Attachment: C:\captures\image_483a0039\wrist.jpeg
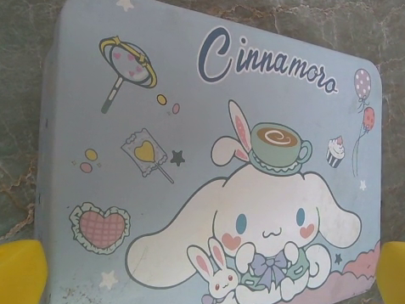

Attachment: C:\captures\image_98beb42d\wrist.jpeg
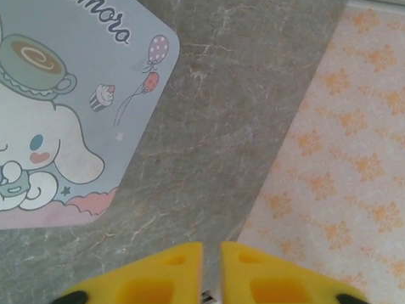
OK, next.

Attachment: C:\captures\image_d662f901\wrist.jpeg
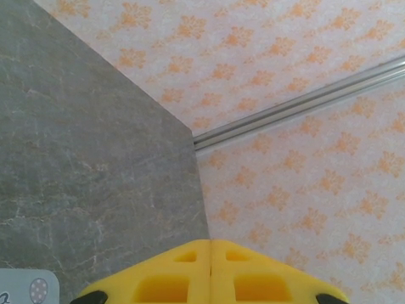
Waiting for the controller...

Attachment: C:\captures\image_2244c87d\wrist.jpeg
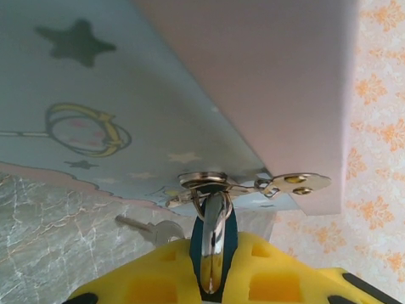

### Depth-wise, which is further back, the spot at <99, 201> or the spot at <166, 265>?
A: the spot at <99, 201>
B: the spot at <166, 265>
A

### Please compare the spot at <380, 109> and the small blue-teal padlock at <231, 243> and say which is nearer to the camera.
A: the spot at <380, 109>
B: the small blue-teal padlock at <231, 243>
B

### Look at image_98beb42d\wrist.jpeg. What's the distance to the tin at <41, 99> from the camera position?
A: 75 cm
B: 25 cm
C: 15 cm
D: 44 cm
C

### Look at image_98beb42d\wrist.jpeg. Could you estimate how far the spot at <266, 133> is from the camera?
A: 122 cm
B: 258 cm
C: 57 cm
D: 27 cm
C

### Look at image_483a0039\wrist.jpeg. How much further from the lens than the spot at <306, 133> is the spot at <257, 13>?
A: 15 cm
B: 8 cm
B

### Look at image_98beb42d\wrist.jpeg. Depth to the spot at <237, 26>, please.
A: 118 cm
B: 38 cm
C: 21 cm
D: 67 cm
B

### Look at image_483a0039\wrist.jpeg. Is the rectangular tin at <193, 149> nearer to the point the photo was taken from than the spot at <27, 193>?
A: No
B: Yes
B

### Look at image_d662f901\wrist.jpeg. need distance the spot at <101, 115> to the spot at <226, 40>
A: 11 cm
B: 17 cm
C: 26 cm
C

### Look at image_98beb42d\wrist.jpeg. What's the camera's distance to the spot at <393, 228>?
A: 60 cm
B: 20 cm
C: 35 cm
A

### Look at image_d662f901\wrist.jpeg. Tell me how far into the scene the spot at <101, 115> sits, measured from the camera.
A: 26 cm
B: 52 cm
B

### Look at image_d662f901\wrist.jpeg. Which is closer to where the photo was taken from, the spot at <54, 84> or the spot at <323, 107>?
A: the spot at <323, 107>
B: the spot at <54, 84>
B

